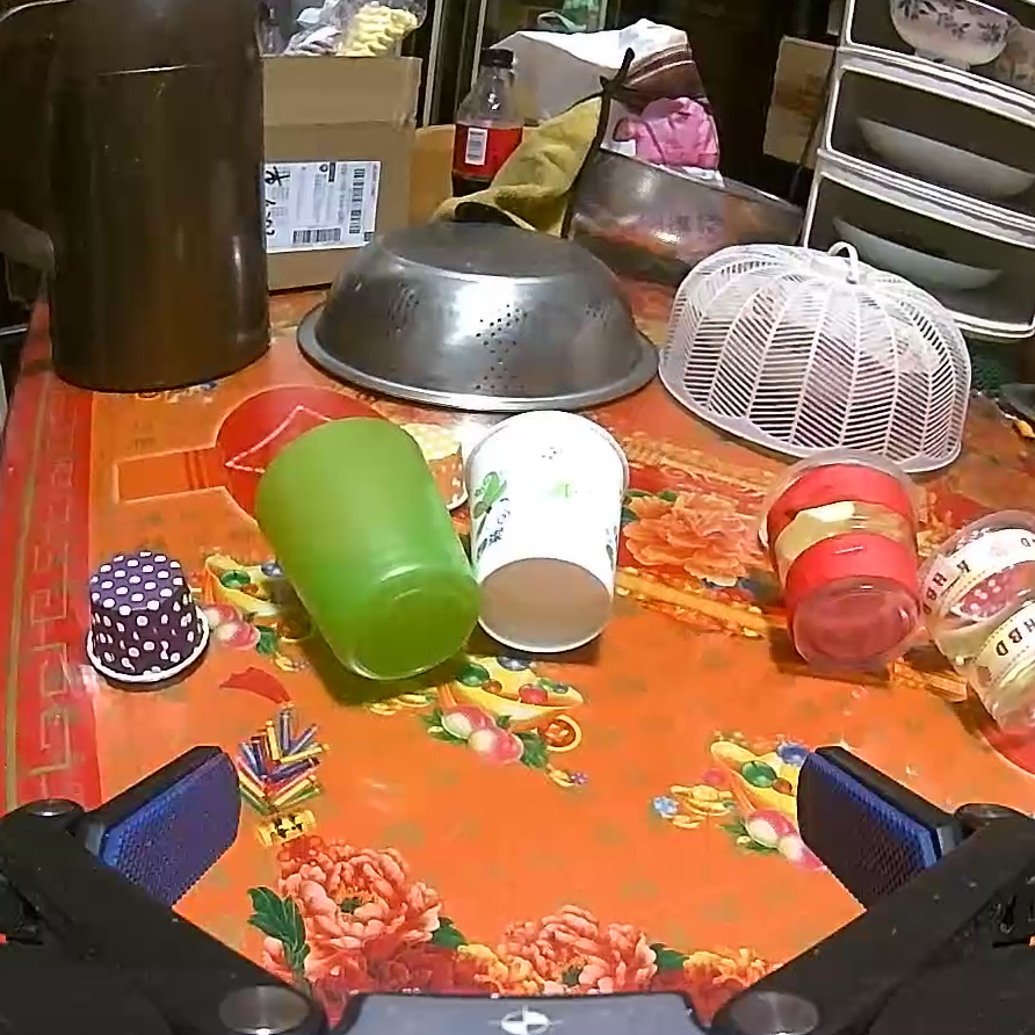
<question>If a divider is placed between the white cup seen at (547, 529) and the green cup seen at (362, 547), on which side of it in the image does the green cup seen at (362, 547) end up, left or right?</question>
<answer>left</answer>
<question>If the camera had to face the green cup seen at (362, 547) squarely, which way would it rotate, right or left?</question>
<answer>left</answer>
